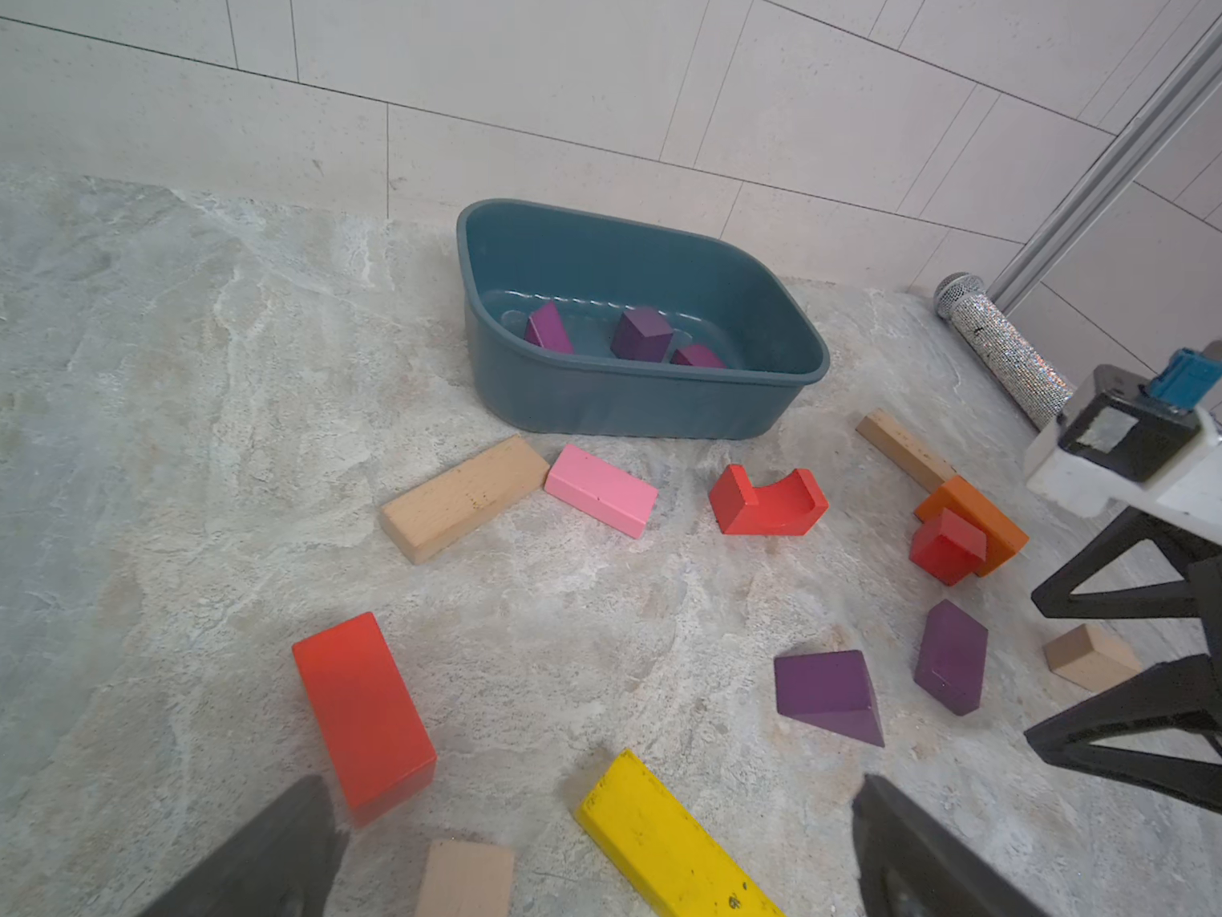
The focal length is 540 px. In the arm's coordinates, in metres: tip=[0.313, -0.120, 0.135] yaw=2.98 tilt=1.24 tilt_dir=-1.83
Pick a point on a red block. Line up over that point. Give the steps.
Red block: at (365, 716)
Spot straight below the gripper: (505, 892)
Error right in the image: about -0.058 m
Error up in the image: about 0.045 m
Image right, in the arm's axes = (cos(yaw), sin(yaw)) = (cos(2.98), sin(2.98)) = (-0.987, 0.161)
Image up, in the arm's axes = (-sin(yaw), cos(yaw)) = (-0.161, -0.987)
Move = error right * image right + error up * image up = -0.058 * (-0.987, 0.161) + 0.045 * (-0.161, -0.987) = (0.050, -0.054) m
Target = tip + move = (0.313, -0.120) + (0.050, -0.054) = (0.363, -0.174) m
Distance to move = sqrt(0.050^2 + (-0.054)^2) = 0.074 m
Lined up before moving (within 0.02 m)? 0.074 >= 0.02, so no
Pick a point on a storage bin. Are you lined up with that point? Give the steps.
Storage bin: at (599, 396)
Spot straight below the gripper: (505, 892)
Error right in the image: about 0.024 m
Error up in the image: about 0.223 m
Image right, in the arm's axes = (cos(yaw), sin(yaw)) = (cos(2.98), sin(2.98)) = (-0.987, 0.161)
Image up, in the arm's axes = (-sin(yaw), cos(yaw)) = (-0.161, -0.987)
Move = error right * image right + error up * image up = 0.024 * (-0.987, 0.161) + 0.223 * (-0.161, -0.987) = (-0.060, -0.216) m
Target = tip + move = (0.313, -0.120) + (-0.060, -0.216) = (0.253, -0.336) m
Distance to move = sqrt((-0.060)^2 + (-0.216)^2) = 0.224 m
Lined up (within 0.02 m)? 0.224 >= 0.02, so no
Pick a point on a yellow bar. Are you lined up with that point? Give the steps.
Yellow bar: at (681, 855)
Spot straight below the gripper: (505, 892)
Error right in the image: about 0.066 m
Error up in the image: about 0.013 m
Image right, in the arm's axes = (cos(yaw), sin(yaw)) = (cos(2.98), sin(2.98)) = (-0.987, 0.161)
Image up, in the arm's axes = (-sin(yaw), cos(yaw)) = (-0.161, -0.987)
Move = error right * image right + error up * image up = 0.066 * (-0.987, 0.161) + 0.013 * (-0.161, -0.987) = (-0.067, -0.002) m
Target = tip + move = (0.313, -0.120) + (-0.067, -0.002) = (0.246, -0.122) m
Distance to move = sqrt((-0.067)^2 + (-0.002)^2) = 0.067 m
Lined up (within 0.02 m)? 0.067 >= 0.02, so no
